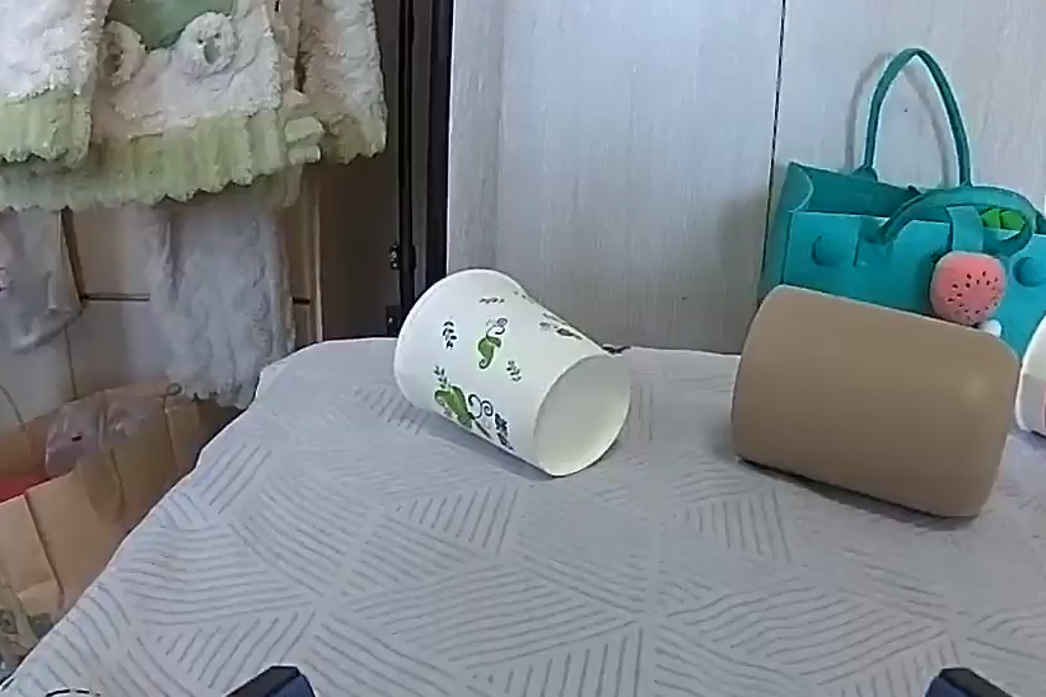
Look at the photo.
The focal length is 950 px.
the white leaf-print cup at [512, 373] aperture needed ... 5.8 centimeters
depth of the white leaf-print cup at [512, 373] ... 36.3 centimeters
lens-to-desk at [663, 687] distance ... 26.0 centimeters
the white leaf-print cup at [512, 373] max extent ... 10.1 centimeters
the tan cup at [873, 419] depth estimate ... 35.1 centimeters
